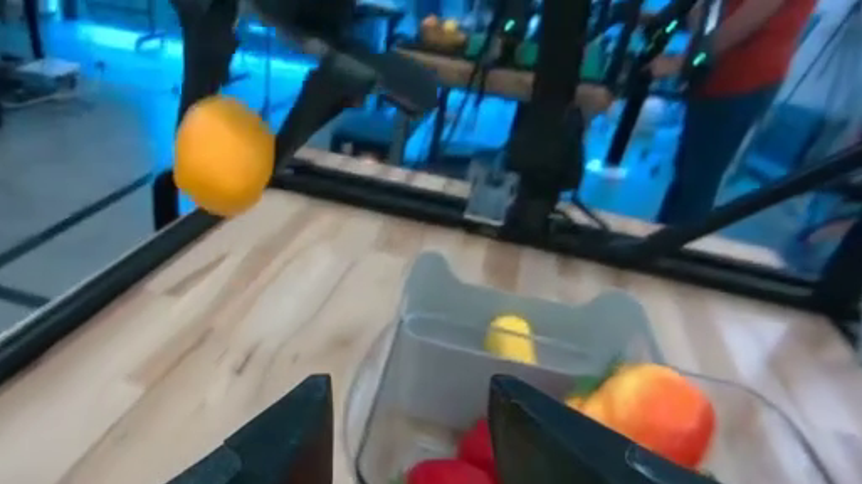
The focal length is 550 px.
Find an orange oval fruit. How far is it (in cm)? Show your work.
Position in the image: (224, 143)
Endpoints: (198, 204), (246, 108)
Size in the image = √((246 - 198)² + (204 - 108)²) = 107 px
True size ≈ 5.7 cm
Depth = focal length · true size / size in the image = 550 · 5.7 / 107 = 29.3 cm
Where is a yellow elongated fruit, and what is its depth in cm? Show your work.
Position in the image: (503, 333)
Endpoints: (487, 331), (533, 342)
Size in the image = √((533 - 487)² + (342 - 331)²) = 47 px
True size ≈ 3.9 cm
Depth = focal length · true size / size in the image = 550 · 3.9 / 47 = 45.6 cm
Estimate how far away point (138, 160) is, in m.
3.08
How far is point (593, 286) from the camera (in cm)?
64.1
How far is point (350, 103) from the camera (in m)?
0.27
